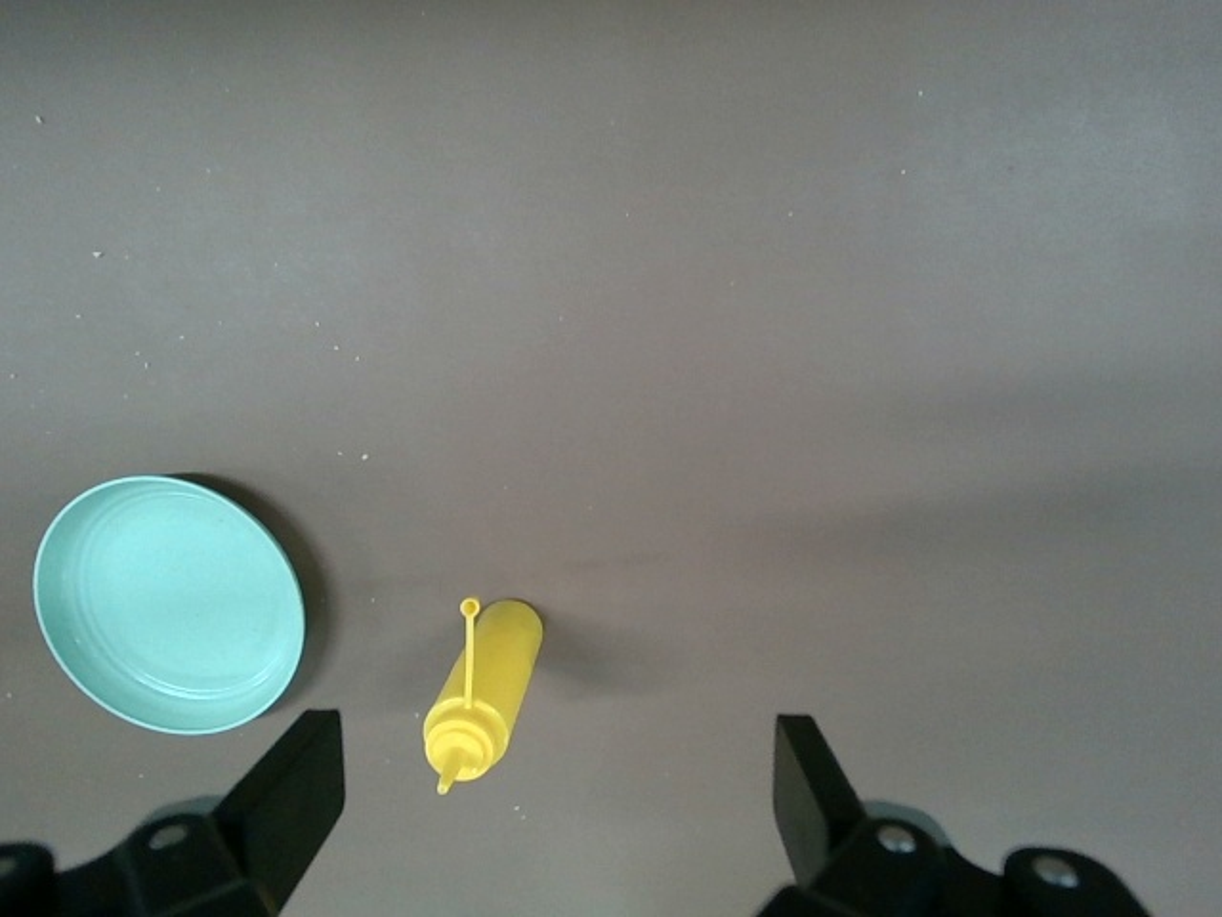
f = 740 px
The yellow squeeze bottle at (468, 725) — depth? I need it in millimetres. Approx. 256 millimetres.
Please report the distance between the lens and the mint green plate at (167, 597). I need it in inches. Approx. 21.4 inches.
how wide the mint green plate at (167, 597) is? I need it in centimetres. Approx. 19.8 centimetres.
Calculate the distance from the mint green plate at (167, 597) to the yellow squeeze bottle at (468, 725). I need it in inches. Approx. 15.9 inches.
